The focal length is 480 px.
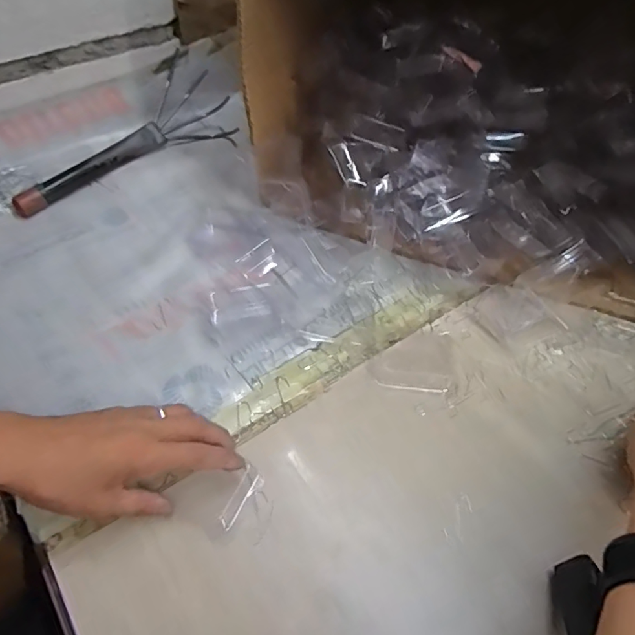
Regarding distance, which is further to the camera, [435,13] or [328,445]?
[435,13]

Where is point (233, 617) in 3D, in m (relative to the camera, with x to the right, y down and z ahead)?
(-0.061, 0.219, 0.347)

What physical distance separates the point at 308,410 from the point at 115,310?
0.226 metres

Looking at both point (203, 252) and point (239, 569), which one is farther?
point (203, 252)

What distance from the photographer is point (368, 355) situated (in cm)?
48.2

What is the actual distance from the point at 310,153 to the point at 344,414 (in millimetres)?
374

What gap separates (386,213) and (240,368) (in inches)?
9.58

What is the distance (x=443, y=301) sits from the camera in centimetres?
53.3

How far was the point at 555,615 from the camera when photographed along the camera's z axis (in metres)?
0.332

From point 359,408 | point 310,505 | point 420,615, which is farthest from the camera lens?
point 359,408

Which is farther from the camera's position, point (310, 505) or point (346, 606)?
point (310, 505)

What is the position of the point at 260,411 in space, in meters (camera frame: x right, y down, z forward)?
(-0.052, 0.086, 0.435)

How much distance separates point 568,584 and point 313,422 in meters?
0.225

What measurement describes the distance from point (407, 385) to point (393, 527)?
0.432 feet

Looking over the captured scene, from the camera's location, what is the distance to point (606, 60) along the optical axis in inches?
21.54

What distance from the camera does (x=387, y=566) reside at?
366 mm

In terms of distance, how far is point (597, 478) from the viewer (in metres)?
0.410

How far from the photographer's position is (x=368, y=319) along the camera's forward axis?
1.675ft

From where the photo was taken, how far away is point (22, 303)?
0.503 m

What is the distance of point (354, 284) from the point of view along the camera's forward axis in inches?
21.12

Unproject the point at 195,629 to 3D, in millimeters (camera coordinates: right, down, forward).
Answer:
(-88, 224, 343)

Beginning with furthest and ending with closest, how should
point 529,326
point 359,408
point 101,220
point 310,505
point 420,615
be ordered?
1. point 101,220
2. point 529,326
3. point 359,408
4. point 310,505
5. point 420,615

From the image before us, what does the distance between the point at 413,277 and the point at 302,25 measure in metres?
0.319
